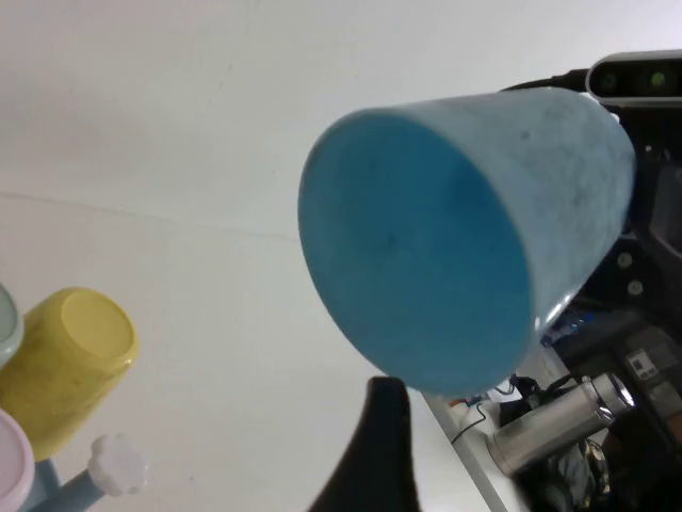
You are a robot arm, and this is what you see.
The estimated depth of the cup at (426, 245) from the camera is 20.5 cm.
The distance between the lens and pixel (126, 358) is 34.4 cm.
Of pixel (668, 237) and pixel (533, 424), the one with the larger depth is pixel (533, 424).
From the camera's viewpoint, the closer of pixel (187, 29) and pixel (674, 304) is pixel (674, 304).
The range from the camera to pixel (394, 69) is 73.7 cm.
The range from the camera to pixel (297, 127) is 72.9 cm.
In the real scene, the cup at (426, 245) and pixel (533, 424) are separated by 90.6 cm, point to point.
